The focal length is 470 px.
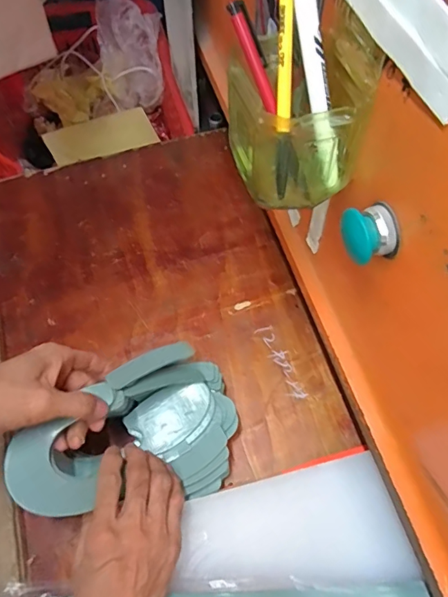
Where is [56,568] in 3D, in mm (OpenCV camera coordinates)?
(-160, 258, 455)

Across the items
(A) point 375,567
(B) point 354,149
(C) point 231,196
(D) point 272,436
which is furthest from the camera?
(C) point 231,196

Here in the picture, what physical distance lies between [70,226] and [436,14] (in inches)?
20.72

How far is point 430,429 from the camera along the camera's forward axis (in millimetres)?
341

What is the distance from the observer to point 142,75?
0.879m

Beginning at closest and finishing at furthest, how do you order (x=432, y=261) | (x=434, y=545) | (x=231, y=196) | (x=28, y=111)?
(x=432, y=261) → (x=434, y=545) → (x=231, y=196) → (x=28, y=111)

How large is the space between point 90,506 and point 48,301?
28.4 centimetres

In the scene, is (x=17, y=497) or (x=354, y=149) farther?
(x=17, y=497)

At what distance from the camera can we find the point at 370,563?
16.36 inches

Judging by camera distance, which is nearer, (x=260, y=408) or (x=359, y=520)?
(x=359, y=520)

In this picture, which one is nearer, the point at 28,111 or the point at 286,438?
the point at 286,438

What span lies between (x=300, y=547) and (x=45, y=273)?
0.430 meters

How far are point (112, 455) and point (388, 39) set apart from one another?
38.0cm

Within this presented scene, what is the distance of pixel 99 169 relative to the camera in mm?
683

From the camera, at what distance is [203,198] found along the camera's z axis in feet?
2.157

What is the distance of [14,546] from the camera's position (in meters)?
0.451

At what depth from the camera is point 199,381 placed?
0.492m

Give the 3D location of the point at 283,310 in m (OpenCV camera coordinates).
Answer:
(0.075, 0.014, 0.582)

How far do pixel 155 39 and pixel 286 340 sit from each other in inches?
24.32

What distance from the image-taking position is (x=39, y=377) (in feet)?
1.262

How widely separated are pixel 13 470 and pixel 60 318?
0.226 meters

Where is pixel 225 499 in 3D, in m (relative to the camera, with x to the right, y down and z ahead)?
(0.002, 0.191, 0.448)
